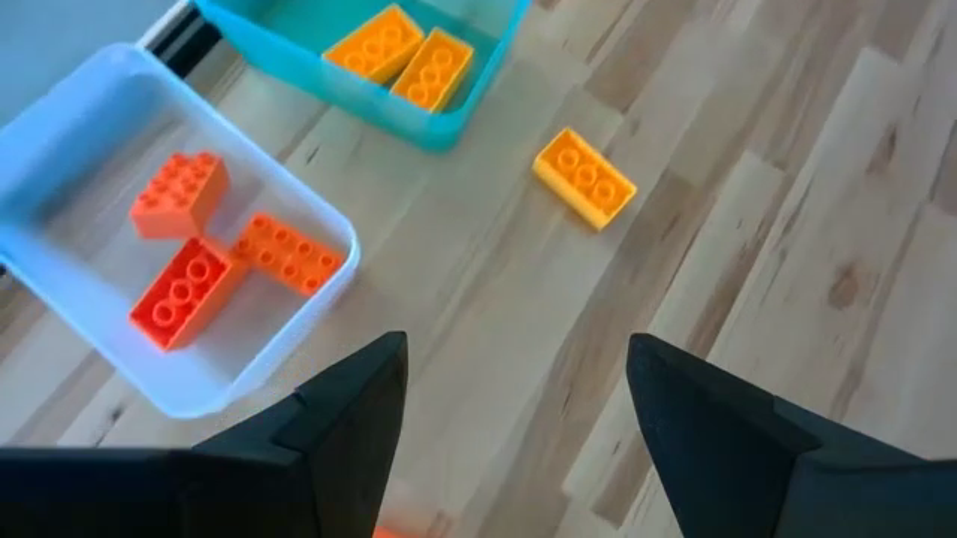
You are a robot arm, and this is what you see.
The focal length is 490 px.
Were the wrist camera rolled upside down about its lens axis, would the orange-red block at (187, 296) show up to the left or right of the yellow-orange block at (579, 174)?
=> right
Which side, right or left, should the arm veer to avoid clipping the orange-red block at (187, 296)?
=> right
Measuring sideways from the teal bin at (250, 24), which edge of the frame, right or left, could a ruler reach in the shortest distance?
=> left
If the teal bin at (250, 24) had to be moved to sit on the centre marker, should it go right or left?
=> right
